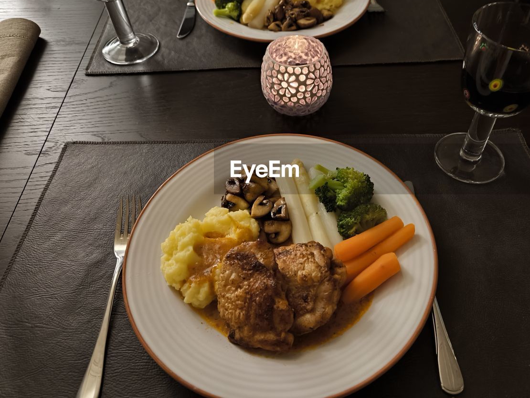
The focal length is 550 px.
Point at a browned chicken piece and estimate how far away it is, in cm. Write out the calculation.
Position in the image: (254, 298)
Edge pixels: (240, 244), (268, 349)
Apparent size = sqrt((268 - 240)**2 + (349 - 244)**2) = 109 px
Physical size ~ 8.3 cm
Depth = focal length * physical size / apparent size = 550 * 8.3 / 109 = 41.9 cm
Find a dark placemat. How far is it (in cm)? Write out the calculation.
Position in the image: (345, 47)
Edge pixels: (100, 35), (449, 22)
Apparent size = sqrt((449 - 100)**2 + (35 - 22)**2) = 349 px
Physical size ~ 45.8 cm
Depth = focal length * physical size / apparent size = 550 * 45.8 / 349 = 72.2 cm
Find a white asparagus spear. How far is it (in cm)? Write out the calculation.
Position in the image: (316, 213)
Edge pixels: (292, 161), (332, 248)
Apparent size = sqrt((332 - 292)**2 + (248 - 161)**2) = 96 px
Physical size ~ 8.9 cm
Depth = focal length * physical size / apparent size = 550 * 8.9 / 96 = 51.0 cm
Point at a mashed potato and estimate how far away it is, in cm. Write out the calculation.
Position in the image: (203, 252)
Edge pixels: (174, 286), (238, 210)
Apparent size = sqrt((238 - 174)**2 + (286 - 210)**2) = 99 px
Physical size ~ 8.5 cm
Depth = focal length * physical size / apparent size = 550 * 8.5 / 99 = 47.2 cm
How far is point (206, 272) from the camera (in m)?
0.458
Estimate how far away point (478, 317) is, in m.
0.454
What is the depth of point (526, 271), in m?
0.481
